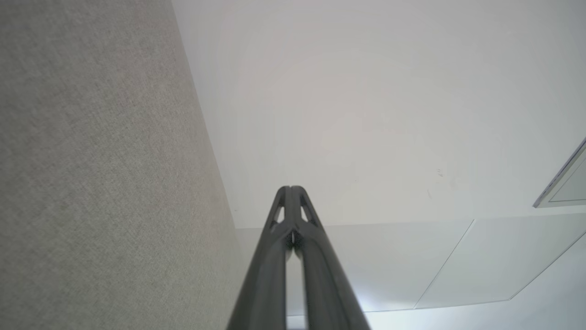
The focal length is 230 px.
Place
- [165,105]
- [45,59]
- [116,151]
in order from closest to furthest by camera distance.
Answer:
[45,59] → [116,151] → [165,105]

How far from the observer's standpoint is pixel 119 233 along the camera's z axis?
0.606 feet

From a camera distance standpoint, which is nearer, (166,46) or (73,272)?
(73,272)

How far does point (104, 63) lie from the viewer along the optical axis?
0.588 feet

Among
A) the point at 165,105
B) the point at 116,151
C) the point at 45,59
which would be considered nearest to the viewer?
the point at 45,59

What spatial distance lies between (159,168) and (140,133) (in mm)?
46

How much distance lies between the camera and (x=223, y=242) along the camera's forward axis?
18.61 inches

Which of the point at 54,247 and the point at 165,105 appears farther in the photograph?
the point at 165,105

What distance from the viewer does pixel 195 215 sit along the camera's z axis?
1.088ft

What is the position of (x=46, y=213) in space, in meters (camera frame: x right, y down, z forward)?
(-0.149, 0.034, 0.128)

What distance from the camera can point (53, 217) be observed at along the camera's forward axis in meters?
0.133

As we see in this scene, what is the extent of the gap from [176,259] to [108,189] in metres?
0.140

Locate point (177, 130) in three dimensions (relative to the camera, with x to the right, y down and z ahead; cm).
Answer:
(-15.1, -3.5, 29.6)

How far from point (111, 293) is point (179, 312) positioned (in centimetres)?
13.2

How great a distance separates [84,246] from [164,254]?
0.105 meters

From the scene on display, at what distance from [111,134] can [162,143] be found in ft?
0.247

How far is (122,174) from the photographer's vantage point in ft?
0.626

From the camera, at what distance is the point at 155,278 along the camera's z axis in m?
0.230

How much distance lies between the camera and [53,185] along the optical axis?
0.439 ft

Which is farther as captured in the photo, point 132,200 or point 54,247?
point 132,200

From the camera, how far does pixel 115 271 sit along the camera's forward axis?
179mm

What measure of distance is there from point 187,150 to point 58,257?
20.0cm

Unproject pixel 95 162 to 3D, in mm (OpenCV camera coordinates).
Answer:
(-148, 4, 165)
